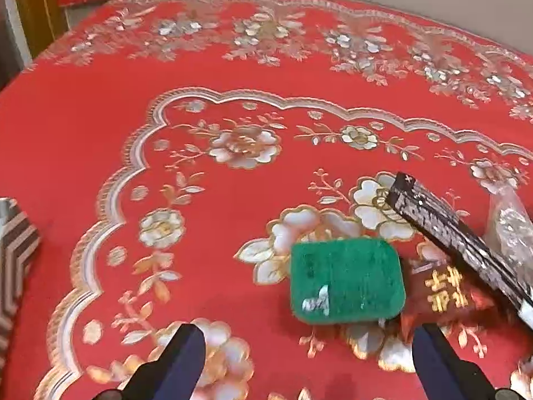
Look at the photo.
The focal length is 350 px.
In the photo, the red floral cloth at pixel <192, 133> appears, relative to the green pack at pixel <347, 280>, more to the left.
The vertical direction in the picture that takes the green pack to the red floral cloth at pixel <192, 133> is up.
